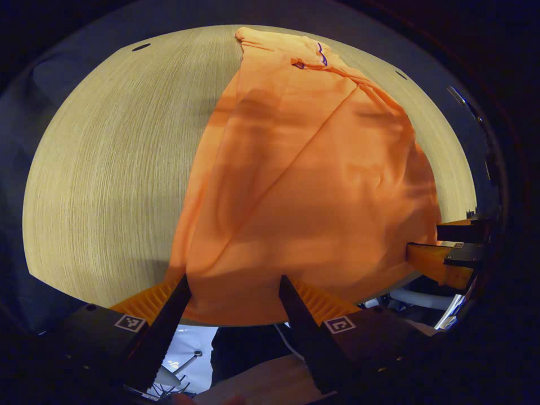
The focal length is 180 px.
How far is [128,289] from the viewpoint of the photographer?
11.6 cm

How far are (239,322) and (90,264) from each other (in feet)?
0.58

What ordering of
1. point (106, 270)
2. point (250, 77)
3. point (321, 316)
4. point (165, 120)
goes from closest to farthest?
1. point (321, 316)
2. point (106, 270)
3. point (165, 120)
4. point (250, 77)

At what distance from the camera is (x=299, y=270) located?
0.481 feet

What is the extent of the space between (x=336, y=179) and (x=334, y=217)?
0.139ft

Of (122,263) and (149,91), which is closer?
(122,263)

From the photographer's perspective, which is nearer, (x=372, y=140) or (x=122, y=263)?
(x=122, y=263)

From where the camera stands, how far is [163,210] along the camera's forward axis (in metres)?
0.14

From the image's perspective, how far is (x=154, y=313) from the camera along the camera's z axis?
0.07 meters

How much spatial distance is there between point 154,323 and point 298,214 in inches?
5.53

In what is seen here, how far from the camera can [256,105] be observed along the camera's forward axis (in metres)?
0.17

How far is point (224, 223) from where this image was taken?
140mm

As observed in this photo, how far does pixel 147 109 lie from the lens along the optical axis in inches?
6.11

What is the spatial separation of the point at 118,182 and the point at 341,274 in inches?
9.77

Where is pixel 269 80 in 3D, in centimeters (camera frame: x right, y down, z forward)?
(1.0, -18.0, 18.5)

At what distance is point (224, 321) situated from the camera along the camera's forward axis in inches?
4.95

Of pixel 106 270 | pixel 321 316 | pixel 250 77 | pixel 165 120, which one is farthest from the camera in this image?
pixel 250 77

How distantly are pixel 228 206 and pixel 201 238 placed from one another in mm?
37

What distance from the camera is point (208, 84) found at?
0.575 ft

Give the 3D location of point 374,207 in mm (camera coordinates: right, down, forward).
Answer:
(116, 5, 174)

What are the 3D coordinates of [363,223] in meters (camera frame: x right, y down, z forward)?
(0.098, 0.023, 0.168)

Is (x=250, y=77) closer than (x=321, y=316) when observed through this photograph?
No

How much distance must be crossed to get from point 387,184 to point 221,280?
214 mm
